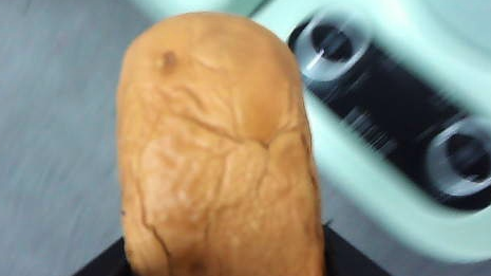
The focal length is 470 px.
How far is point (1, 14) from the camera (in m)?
0.376
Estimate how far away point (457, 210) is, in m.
0.242
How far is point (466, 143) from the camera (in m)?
0.233
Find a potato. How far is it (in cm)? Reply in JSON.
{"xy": [223, 231], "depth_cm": 10.4}
